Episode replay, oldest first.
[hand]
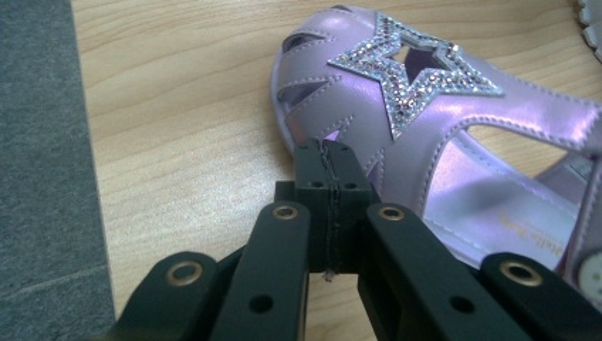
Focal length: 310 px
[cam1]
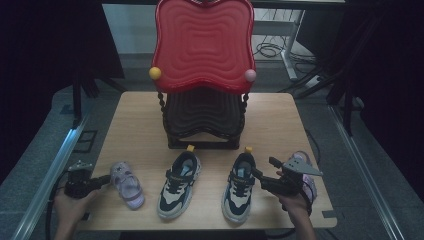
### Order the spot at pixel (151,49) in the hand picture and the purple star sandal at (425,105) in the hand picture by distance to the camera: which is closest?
purple star sandal at (425,105) in the hand picture

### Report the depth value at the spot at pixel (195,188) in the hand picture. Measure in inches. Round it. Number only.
5

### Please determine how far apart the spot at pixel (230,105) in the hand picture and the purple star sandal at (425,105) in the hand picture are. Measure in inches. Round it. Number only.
3

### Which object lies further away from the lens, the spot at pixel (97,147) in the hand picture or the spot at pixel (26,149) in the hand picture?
spot at pixel (26,149) in the hand picture

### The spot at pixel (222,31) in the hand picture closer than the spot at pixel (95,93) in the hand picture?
no

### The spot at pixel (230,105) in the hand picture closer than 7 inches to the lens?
yes

